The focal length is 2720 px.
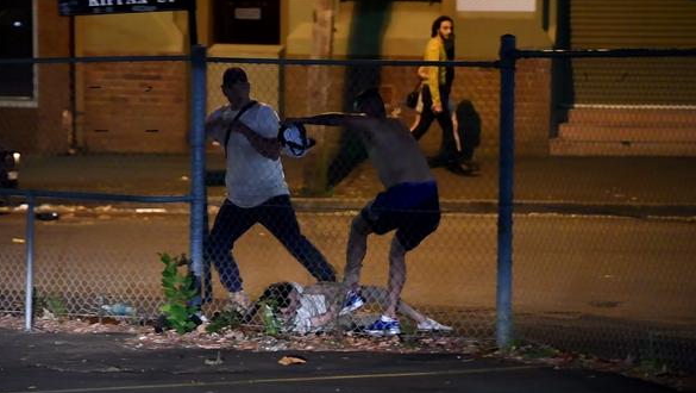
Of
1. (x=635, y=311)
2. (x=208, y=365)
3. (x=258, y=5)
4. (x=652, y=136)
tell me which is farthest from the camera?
(x=258, y=5)

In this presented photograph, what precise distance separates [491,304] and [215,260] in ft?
10.2

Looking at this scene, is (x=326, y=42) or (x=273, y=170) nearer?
(x=273, y=170)

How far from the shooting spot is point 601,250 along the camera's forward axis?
25007mm

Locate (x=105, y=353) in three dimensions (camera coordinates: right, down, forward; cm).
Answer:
(-147, 95, 1650)

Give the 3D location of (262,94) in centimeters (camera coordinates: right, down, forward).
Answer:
(-119, -142, 3784)

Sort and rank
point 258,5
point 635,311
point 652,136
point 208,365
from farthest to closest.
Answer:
point 258,5
point 652,136
point 635,311
point 208,365

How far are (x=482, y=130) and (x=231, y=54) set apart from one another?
15.7 ft

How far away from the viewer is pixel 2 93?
128 ft

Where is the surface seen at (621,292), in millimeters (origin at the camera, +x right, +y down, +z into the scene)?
(2120, 742, 21053)

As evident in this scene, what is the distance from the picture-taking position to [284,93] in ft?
121

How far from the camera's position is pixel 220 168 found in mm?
33839

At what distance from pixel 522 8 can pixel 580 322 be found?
1918cm

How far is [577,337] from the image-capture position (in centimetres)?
1750

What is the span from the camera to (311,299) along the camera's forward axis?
17172 millimetres

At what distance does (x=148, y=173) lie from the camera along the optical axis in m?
32.8

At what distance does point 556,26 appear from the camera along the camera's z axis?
37914mm

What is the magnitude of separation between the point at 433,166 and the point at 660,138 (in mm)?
5229

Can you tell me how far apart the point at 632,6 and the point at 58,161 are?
884cm

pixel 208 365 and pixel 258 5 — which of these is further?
pixel 258 5

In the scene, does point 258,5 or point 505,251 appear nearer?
point 505,251

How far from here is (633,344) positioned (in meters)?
16.8

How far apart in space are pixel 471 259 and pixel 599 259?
1152 mm
